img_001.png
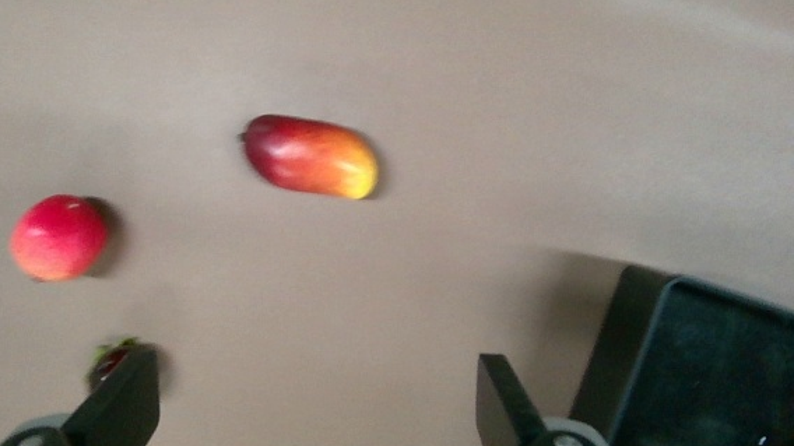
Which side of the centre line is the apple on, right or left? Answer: left
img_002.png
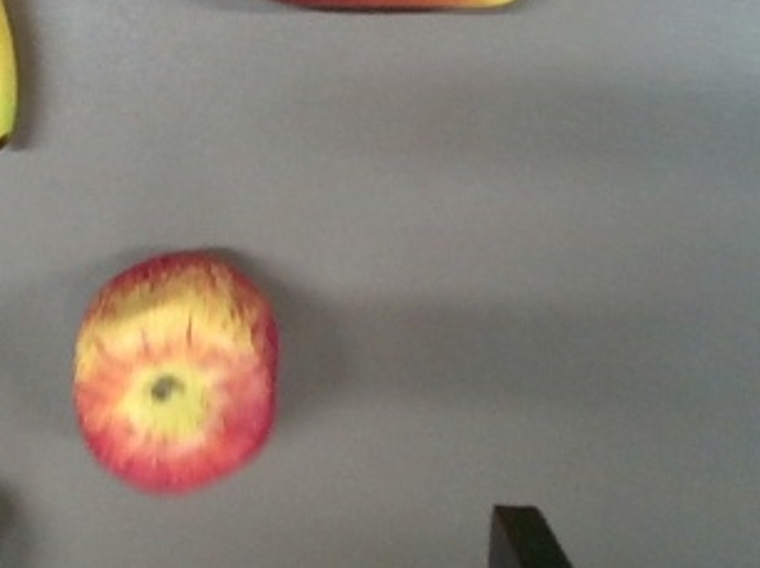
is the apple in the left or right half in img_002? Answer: left
